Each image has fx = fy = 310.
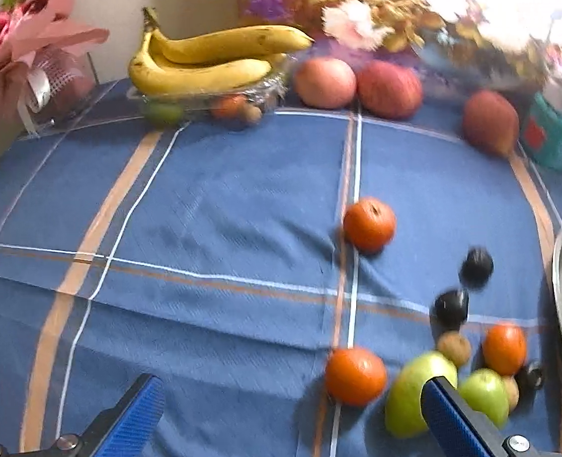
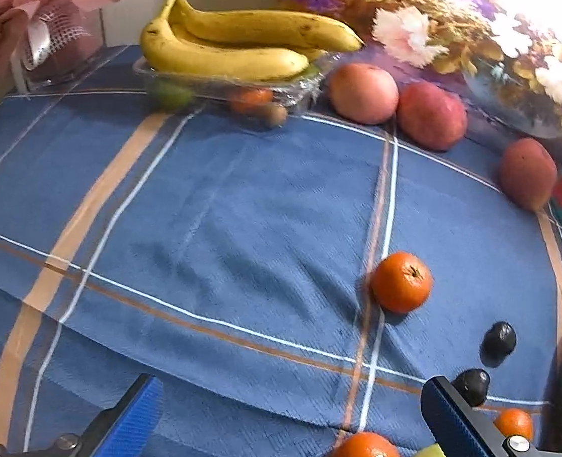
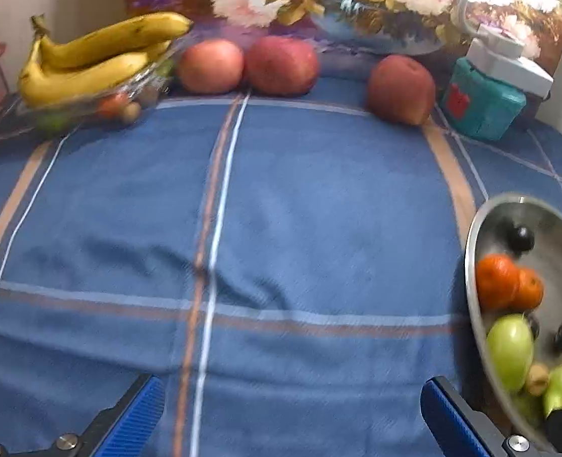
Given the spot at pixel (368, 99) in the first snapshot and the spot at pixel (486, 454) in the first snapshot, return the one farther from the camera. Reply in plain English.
The spot at pixel (368, 99) in the first snapshot, I'd say.
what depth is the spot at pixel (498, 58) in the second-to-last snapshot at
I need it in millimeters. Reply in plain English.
Close to 258 mm.
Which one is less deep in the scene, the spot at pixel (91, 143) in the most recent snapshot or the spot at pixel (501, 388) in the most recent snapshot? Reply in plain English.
That's the spot at pixel (501, 388) in the most recent snapshot.
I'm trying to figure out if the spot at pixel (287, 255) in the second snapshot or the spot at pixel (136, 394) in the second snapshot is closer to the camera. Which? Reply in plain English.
The spot at pixel (136, 394) in the second snapshot is in front.
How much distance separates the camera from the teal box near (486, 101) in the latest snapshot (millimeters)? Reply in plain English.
279 mm, roughly.
